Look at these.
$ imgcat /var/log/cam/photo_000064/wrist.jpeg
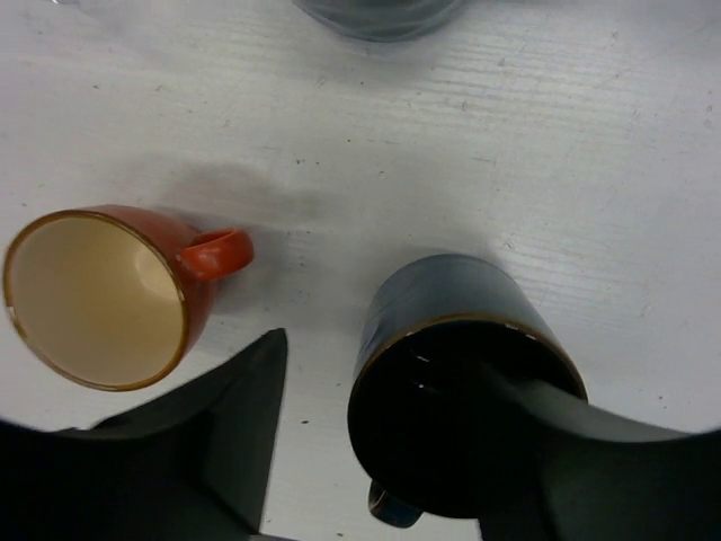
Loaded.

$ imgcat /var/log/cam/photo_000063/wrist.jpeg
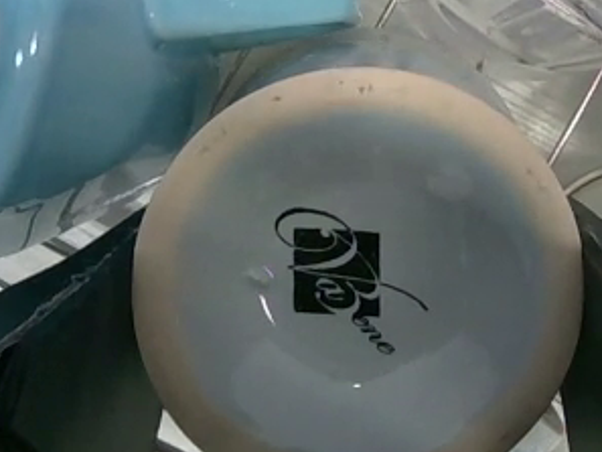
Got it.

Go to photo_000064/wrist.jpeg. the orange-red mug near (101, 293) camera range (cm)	17.4
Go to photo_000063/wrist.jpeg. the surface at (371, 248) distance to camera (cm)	12.0
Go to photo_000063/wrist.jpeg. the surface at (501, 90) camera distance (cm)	23.9
